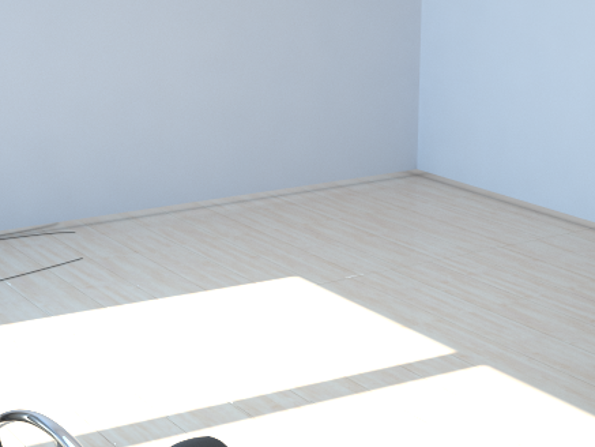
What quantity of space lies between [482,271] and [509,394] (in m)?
1.54

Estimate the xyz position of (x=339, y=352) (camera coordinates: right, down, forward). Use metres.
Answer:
(0.18, 0.53, 5.00)

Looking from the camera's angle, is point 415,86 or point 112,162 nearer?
point 112,162

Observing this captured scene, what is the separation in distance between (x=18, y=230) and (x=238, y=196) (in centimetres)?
139

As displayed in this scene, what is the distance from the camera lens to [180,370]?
4.82 meters

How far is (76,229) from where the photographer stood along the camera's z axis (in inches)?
268

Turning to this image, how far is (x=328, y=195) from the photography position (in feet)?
24.9

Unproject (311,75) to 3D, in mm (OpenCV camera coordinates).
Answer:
(86, -921, 7498)

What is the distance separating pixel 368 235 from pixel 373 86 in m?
1.44

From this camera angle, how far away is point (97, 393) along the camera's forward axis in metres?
4.60

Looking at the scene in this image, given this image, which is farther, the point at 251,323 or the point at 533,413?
the point at 251,323

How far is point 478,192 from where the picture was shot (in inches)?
301

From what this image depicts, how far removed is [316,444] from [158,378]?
846mm

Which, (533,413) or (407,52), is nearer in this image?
(533,413)

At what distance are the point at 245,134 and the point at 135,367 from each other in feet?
8.99

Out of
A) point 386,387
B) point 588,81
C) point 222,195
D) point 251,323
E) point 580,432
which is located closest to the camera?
point 580,432

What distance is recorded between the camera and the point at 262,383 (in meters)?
4.69

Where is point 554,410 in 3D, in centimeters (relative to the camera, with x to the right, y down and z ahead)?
(95, 69, 443)

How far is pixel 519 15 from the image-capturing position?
709cm

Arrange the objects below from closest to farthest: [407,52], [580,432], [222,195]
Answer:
[580,432], [222,195], [407,52]

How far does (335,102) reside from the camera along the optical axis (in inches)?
301

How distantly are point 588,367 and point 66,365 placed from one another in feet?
6.84

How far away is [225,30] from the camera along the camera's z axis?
23.3 feet
